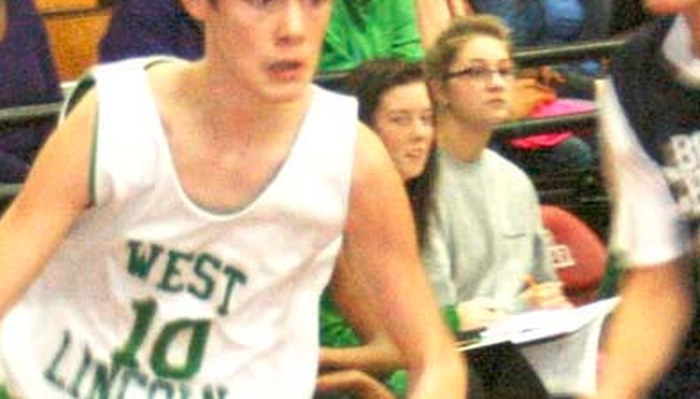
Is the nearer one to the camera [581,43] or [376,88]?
[376,88]

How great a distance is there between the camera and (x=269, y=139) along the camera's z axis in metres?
5.67

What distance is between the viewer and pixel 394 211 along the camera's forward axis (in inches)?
225

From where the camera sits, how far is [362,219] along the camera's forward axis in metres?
5.73

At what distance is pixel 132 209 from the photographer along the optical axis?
5.62m

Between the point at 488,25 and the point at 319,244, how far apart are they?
444cm

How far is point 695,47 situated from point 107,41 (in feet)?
17.5

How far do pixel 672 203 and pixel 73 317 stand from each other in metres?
0.88

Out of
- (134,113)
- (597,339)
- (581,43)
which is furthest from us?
(581,43)

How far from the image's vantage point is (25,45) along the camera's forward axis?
10.9m

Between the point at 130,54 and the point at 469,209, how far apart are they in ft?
4.85

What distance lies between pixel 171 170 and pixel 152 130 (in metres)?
0.06

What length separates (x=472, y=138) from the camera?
1000cm

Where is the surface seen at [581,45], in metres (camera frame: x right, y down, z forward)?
(0.65, -0.44, 11.60)

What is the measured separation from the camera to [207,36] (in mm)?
5646

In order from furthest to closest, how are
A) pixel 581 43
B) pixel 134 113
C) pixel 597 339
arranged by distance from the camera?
pixel 581 43, pixel 597 339, pixel 134 113

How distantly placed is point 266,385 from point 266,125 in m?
0.41

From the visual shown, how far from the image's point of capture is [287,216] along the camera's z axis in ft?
18.7

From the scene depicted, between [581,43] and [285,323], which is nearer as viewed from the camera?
[285,323]

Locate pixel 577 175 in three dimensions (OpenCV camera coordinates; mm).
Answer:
(639, -67, 11498)

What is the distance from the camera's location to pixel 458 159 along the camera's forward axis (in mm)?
9988

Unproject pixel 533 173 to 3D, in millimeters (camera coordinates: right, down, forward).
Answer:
(522, -74, 11682)

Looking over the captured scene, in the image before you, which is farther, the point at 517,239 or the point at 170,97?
the point at 517,239
